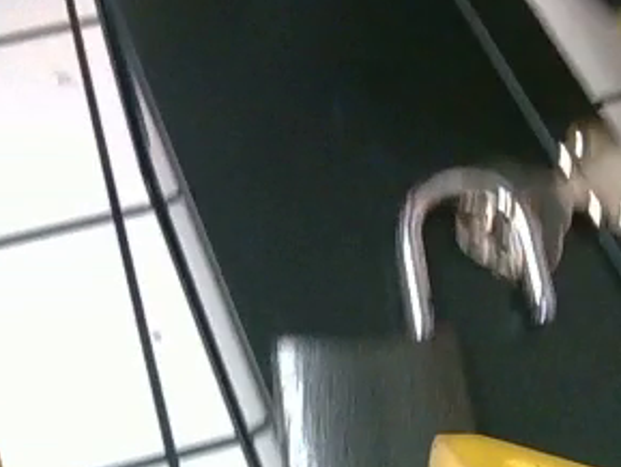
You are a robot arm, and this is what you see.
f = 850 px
> As seen in the photo, which lies farther from the camera: the padlock near 368,409 or the spot at 579,194?
the spot at 579,194
> As seen in the photo, which lies farther from the camera: the spot at 392,336 or the spot at 71,282?
the spot at 71,282
> As seen in the photo, which lies farther from the camera: the spot at 29,356 or the hasp near 594,196?
the spot at 29,356
> Find out if the spot at 235,214 is farther than 27 centimetres from the camera
no
> is the spot at 557,300 further away than 40 centimetres from cam
no
> Along the viewing direction, how far away is the spot at 321,41 (centimeters)? A rough figure will do. Say it as you would aloud.
eighteen centimetres
> distance from the padlock near 368,409 to the spot at 579,194 (centimeters)? A rough figure will do. Say it as you would aloud.
six centimetres
